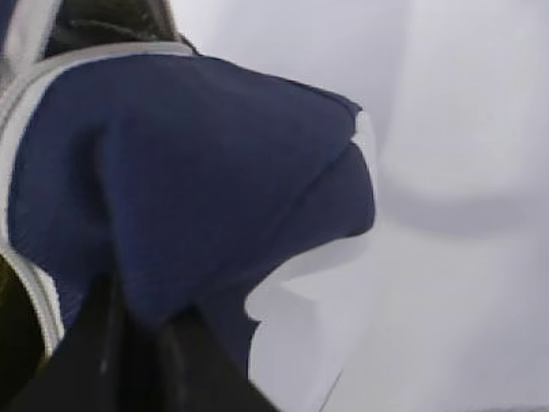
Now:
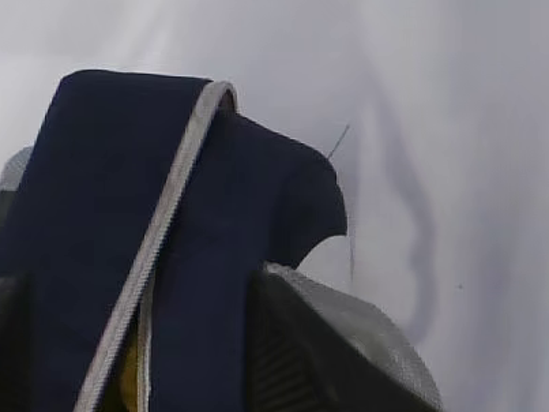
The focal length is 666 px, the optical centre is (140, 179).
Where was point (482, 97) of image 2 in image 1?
out of view
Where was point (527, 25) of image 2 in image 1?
out of view
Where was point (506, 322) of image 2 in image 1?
out of view
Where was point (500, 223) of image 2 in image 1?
out of view
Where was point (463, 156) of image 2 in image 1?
out of view
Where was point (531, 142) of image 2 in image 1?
out of view
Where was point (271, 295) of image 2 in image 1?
on the gripper
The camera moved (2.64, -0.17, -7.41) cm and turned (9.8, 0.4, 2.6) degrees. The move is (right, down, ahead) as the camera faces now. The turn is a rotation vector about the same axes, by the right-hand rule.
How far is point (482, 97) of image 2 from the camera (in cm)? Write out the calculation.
In image 1: out of view, so can't triangulate
Depth: about 42.7 cm
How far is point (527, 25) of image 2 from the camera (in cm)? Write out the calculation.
In image 1: out of view, so can't triangulate
Depth: about 43.3 cm
